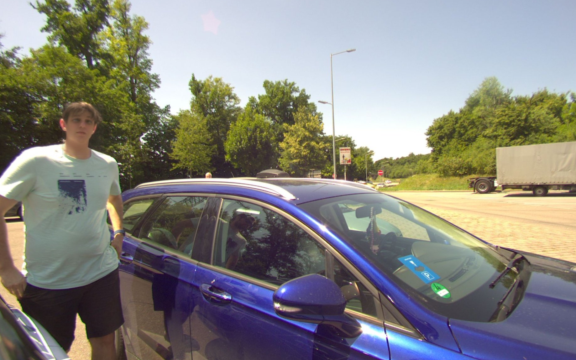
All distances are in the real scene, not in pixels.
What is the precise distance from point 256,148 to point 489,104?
1289 inches

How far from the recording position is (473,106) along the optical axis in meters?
48.8

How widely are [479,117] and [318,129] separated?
3521 centimetres

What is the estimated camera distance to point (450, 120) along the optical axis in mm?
46181

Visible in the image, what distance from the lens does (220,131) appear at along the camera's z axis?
1799 inches

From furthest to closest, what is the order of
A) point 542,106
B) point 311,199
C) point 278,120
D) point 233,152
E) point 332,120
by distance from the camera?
point 278,120, point 542,106, point 233,152, point 332,120, point 311,199

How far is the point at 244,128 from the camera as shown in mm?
35311

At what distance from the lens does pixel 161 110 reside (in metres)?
43.2

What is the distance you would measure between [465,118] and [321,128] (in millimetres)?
33156

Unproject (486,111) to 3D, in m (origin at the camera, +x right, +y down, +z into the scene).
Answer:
(27.72, -9.34, 43.92)

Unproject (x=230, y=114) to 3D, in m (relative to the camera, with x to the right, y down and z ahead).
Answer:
(-10.55, -11.64, 57.05)

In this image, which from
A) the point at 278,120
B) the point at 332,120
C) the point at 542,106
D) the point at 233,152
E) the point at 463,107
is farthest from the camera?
the point at 278,120

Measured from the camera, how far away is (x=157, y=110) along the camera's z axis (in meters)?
42.7

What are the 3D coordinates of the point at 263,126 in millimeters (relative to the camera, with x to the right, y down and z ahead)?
(-2934, -6223, 37070)

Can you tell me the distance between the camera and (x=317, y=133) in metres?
24.2

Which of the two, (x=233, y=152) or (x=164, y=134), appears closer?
(x=233, y=152)

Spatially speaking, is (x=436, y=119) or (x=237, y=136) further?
(x=436, y=119)

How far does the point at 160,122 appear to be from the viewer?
139 ft

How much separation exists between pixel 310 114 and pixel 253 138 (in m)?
11.0

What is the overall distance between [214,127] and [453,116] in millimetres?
35734

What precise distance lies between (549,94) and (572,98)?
7.00 metres

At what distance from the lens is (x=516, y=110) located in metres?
34.8
